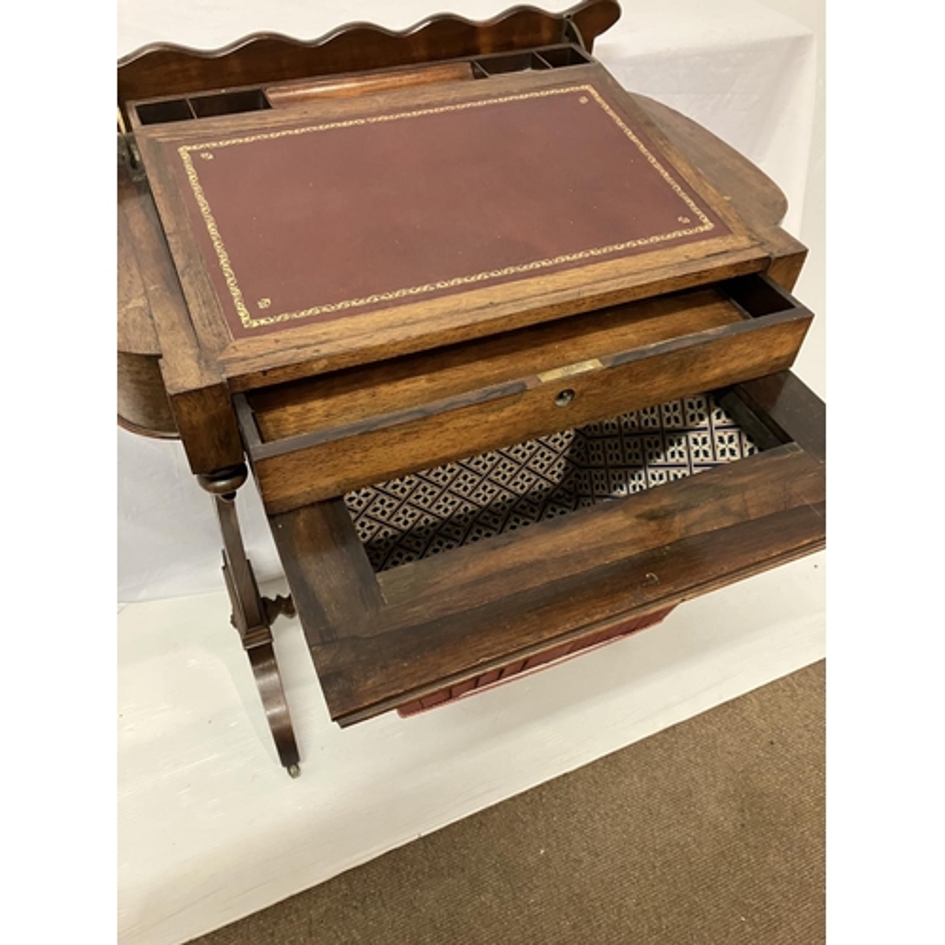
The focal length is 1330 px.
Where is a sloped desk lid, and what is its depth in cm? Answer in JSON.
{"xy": [428, 203], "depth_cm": 125.4}
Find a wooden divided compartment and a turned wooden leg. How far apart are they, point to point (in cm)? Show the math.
Wooden divided compartment: at (344, 85), depth ≈ 142.3 cm
Turned wooden leg: at (252, 615), depth ≈ 159.8 cm
Gap across the image ≈ 60.1 cm
Depth gap = 159.8 - 142.3 = 17.5 cm
Distance = √(gap across the image² + depth gap²) = √(60.1² + 17.5²) = 62.6 cm
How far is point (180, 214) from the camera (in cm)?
121.1
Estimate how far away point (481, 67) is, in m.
1.466
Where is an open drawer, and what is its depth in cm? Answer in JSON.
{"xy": [509, 390], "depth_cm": 114.2}
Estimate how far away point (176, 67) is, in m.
1.375
